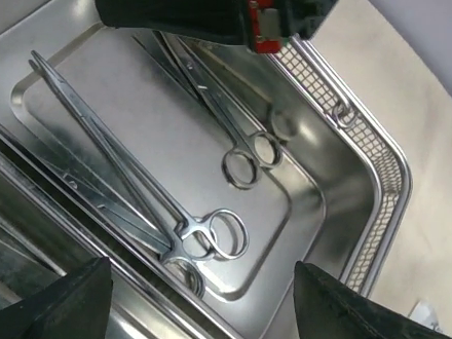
The lateral shift required before the jaws line up with the shiny steel tray located at x=25, y=10 is 99mm to the left.
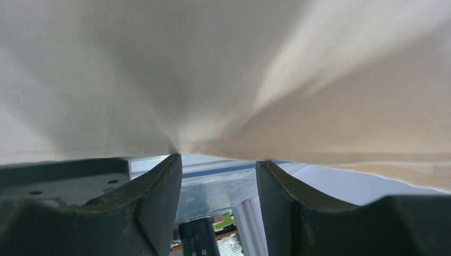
The lateral shift required before the jaws line up with the big beige cloth located at x=306, y=81 is 48mm to the right.
